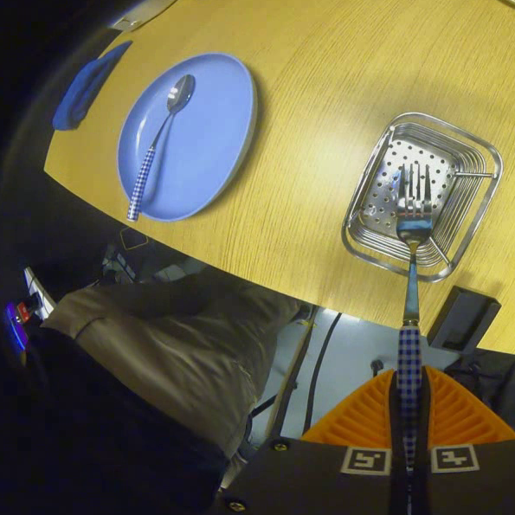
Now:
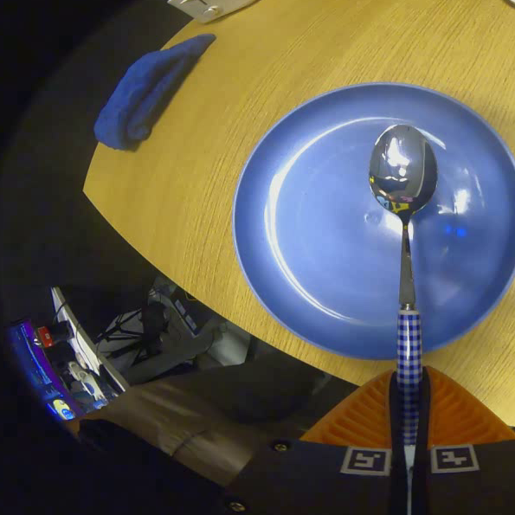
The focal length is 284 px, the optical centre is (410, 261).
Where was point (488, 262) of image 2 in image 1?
[237, 144]
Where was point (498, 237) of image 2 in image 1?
[242, 127]
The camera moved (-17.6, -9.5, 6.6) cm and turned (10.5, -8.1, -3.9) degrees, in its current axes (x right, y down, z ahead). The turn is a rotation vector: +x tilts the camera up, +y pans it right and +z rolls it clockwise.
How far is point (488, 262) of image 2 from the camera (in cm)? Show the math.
Match in image 1: (237, 144)
Lens distortion: too large to triangulate
Estimated depth ≈ 18.5 cm
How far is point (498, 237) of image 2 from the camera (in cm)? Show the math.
Match in image 1: (242, 127)
Lens distortion: too large to triangulate
Estimated depth ≈ 18.2 cm
